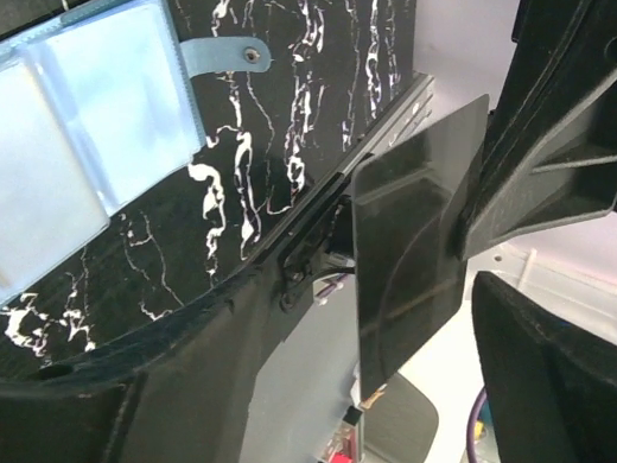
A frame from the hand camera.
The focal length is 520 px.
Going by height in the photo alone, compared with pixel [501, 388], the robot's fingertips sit higher.
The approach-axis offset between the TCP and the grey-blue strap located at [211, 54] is 0.196 m.
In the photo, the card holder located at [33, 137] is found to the left of the gripper.
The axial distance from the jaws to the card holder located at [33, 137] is 0.084 m.
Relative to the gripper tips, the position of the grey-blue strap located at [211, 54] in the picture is higher.
